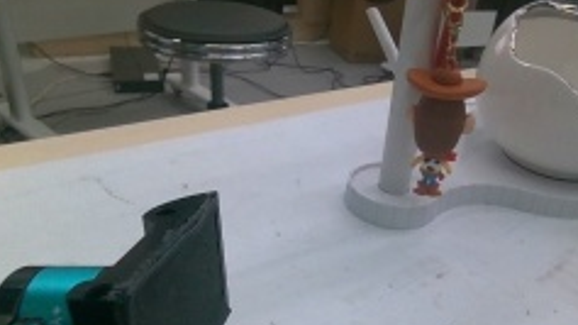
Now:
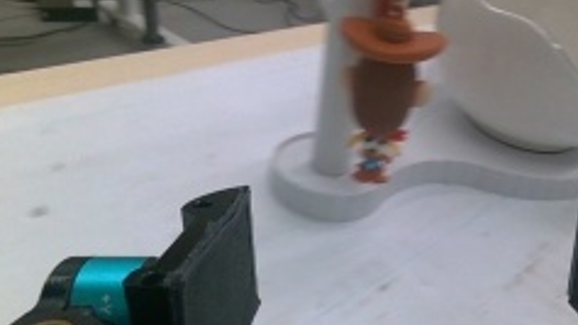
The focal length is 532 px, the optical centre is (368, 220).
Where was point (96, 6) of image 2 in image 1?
[163, 79]
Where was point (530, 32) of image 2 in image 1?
[552, 80]
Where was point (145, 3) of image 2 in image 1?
[211, 74]
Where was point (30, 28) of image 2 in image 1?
[105, 99]
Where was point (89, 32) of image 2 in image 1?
[155, 102]
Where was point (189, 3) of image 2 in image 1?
[244, 75]
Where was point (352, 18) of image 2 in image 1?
[415, 69]
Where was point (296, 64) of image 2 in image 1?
[359, 114]
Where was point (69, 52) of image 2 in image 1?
[138, 119]
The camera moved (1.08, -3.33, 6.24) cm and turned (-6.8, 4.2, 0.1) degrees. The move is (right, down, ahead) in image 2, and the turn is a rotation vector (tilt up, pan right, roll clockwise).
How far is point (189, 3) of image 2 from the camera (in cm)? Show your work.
In image 1: (244, 75)
Lens distortion: small
Without the rotation = (244, 75) rotated by (6.8, -4.2, -0.1) degrees = (196, 1)
Disparity in x = 196 - 189 = 7 px, too small to triangulate
Depth by eye ~ 209.8 cm
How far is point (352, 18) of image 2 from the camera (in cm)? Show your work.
In image 1: (415, 69)
Lens distortion: small
Without the rotation = (415, 69) rotated by (6.8, -4.2, -0.1) degrees = (377, -1)
Disparity in x = 377 - 352 = 25 px
Pixels from centre = 377 - 368 = 9 px
Depth = (focal length * move right - pixels from centre * move ahead) / disparity = (532 * 1.08 - 9 * 6.24) / 25 = (574.56 - 56.16) / 25 = 518.4 / 25 = 20.7 cm
